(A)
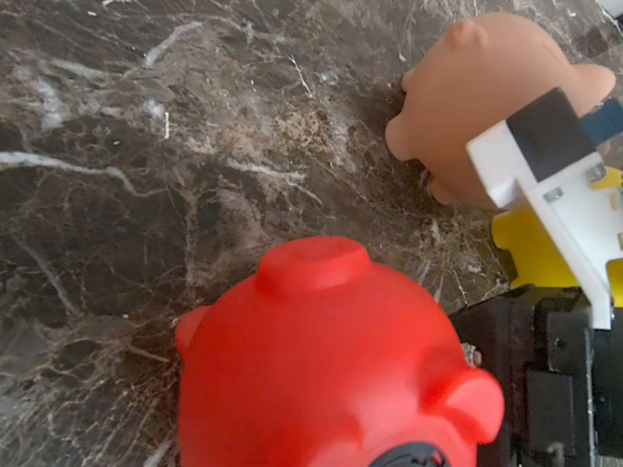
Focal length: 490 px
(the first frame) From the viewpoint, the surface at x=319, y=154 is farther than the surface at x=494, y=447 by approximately 10.1 cm.
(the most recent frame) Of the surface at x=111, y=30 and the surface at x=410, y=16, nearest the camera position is the surface at x=111, y=30.
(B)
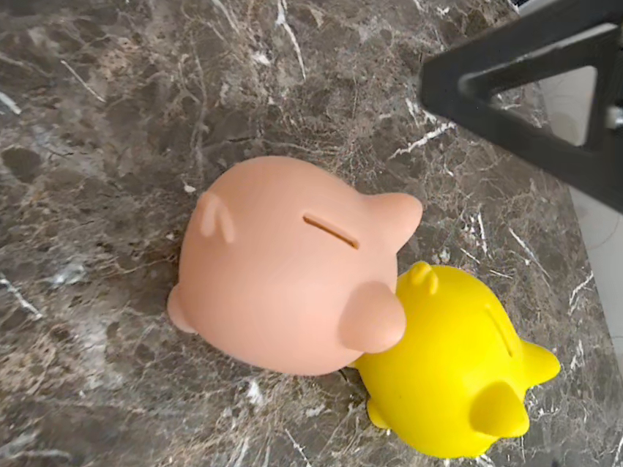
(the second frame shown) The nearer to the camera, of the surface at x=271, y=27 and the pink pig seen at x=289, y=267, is the pink pig seen at x=289, y=267.
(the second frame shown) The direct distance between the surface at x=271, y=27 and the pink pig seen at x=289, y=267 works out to 22.2 cm.
